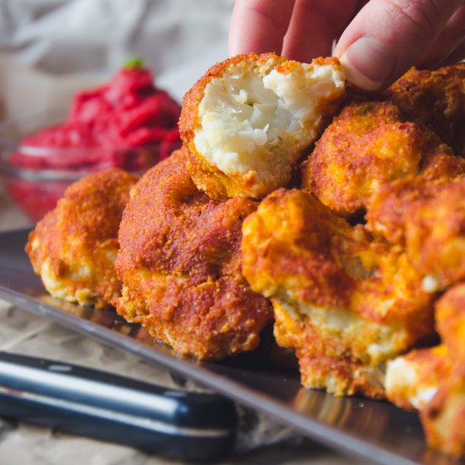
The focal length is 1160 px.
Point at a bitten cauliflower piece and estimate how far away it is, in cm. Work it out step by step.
Pixel: (255, 121)
Opposite edges: (189, 172), (335, 58)
Size in pixels = sqrt((335 - 189)**2 + (172 - 58)**2) = 185 px
Actual size ~ 5.4 cm
Depth = focal length * actual size / size in pixels = 1160 * 5.4 / 185 = 33.9 cm
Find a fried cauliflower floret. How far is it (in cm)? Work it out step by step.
Pixel: (188, 266)
Opposite edges: (152, 168), (220, 358)
Size in pixels = sqrt((220 - 152)**2 + (358 - 168)**2) = 202 px
Actual size ~ 5.9 cm
Depth = focal length * actual size / size in pixels = 1160 * 5.9 / 202 = 33.9 cm
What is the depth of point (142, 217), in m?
0.354
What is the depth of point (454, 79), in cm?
35.1
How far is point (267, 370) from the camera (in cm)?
33.3
